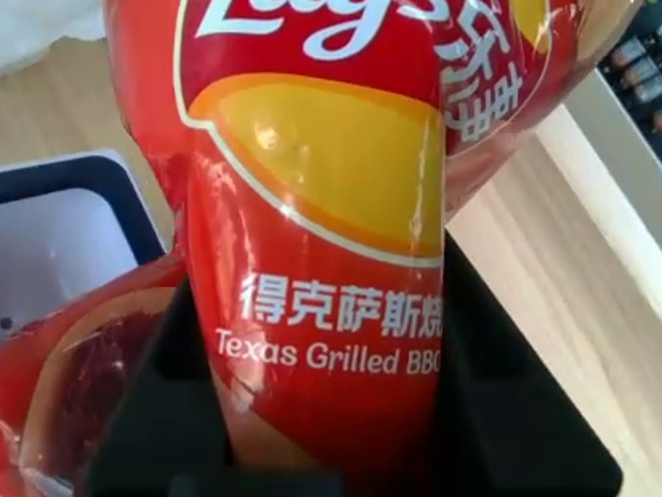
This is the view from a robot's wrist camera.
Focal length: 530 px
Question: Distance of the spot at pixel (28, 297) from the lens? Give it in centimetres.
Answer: 16.5 cm.

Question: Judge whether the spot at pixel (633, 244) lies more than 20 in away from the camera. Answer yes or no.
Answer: no

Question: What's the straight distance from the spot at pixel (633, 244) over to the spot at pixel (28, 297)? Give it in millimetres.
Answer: I'd say 254 mm.

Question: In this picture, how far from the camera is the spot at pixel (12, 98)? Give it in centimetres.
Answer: Its depth is about 24.2 cm.

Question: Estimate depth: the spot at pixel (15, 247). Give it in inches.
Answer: Somewhere near 6.6 in.

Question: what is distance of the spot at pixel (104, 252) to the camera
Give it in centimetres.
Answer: Approximately 18.6 cm.

